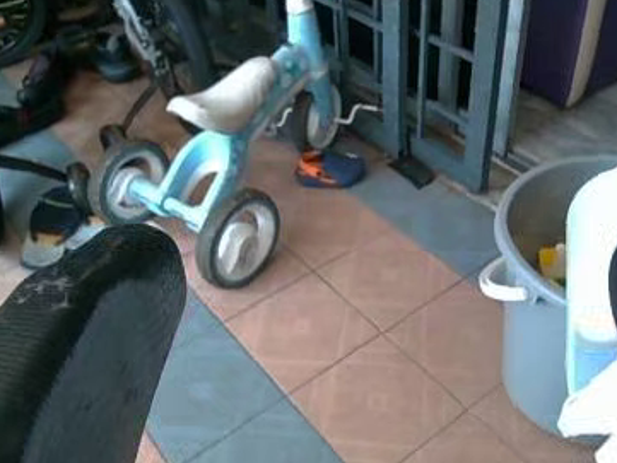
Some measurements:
Input: From this vantage point, how far off is the grey bucket seen at (540, 310)?
Output: approximately 79.4 cm
Input: what is distance of the surface at (446, 5) to the camera
Output: approximately 119.5 cm
Input: What's the range from the camera to the surface at (270, 110)?
Output: approximately 129.1 cm
Input: What's the camera's distance to the surface at (223, 427)?
Output: approximately 102.2 cm
Input: How far from the surface at (446, 5) is the grey bucket seen at (540, 310)?
Output: approximately 63.2 cm
Input: How far from the camera would you say the surface at (443, 455) is?
Output: approximately 94.8 cm
Input: The surface at (12, 243) is how far from the camera?
Output: approximately 136.9 cm
Input: Depth ordering question: the surface at (498, 453) in front of the surface at (298, 103) relative to the camera? Yes or no?
Output: yes
